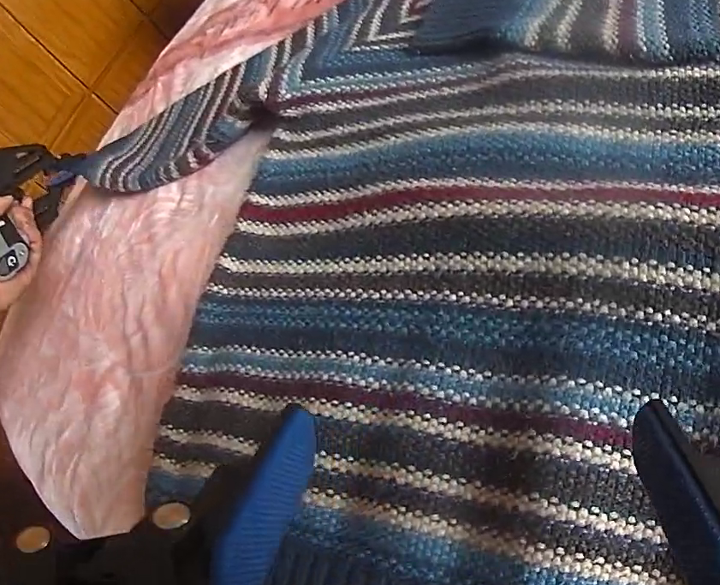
Need depth of the surface at (37,110) from the camera. In centimeters, please. 148.9 cm
What's farther from the viewpoint: the surface at (714,25) or the surface at (86,337)? the surface at (86,337)
Give me the depth of the surface at (126,61). In centimeters, please. 171.7 cm
How far does the surface at (219,72) lie from the point of view of this shot in centimeters? 56.5 cm
Compute the depth of the surface at (68,454) in camera coordinates. In centimeters, please. 36.6 cm
please estimate depth for the surface at (514,532)
In centimeters, please. 16.4 cm
Between the surface at (37,110) and the surface at (68,454), what's the distance in centimeters? 161.3 cm
